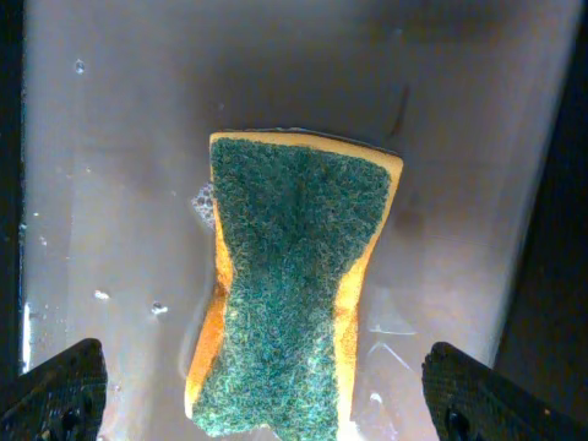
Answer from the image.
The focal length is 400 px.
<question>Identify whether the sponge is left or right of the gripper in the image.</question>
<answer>right</answer>
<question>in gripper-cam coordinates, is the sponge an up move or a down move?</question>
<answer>up</answer>
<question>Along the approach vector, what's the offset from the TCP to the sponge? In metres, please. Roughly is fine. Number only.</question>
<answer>0.03</answer>
